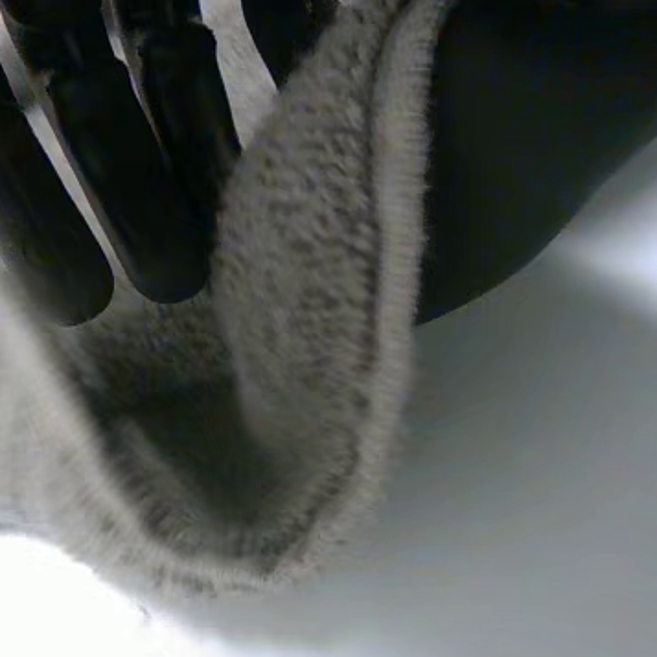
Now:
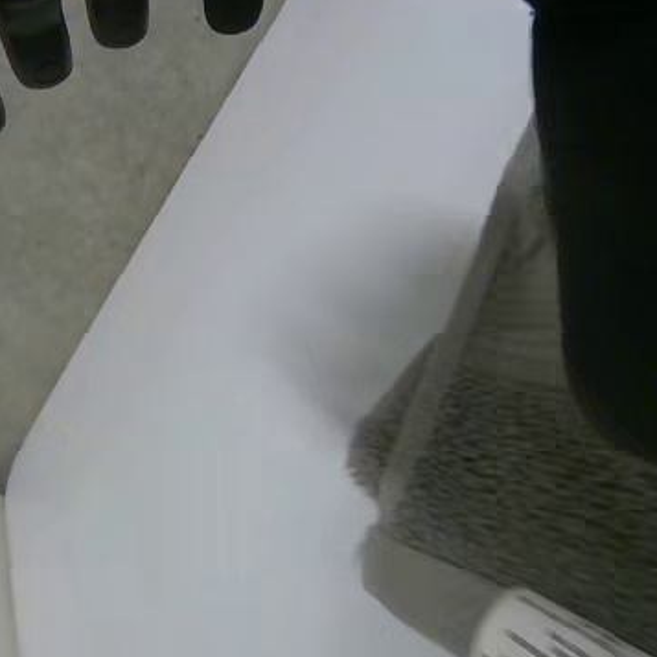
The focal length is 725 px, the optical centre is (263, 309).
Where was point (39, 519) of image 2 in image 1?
out of view
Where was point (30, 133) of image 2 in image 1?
out of view
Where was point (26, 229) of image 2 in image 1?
out of view
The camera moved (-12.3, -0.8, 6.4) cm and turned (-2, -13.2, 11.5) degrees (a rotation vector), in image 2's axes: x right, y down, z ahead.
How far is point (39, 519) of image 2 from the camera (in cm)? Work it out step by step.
Match in image 1: out of view, so can't triangulate
Depth: about 49.2 cm
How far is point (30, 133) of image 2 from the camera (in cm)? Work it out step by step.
Match in image 1: out of view, so can't triangulate
Depth: about 52.9 cm
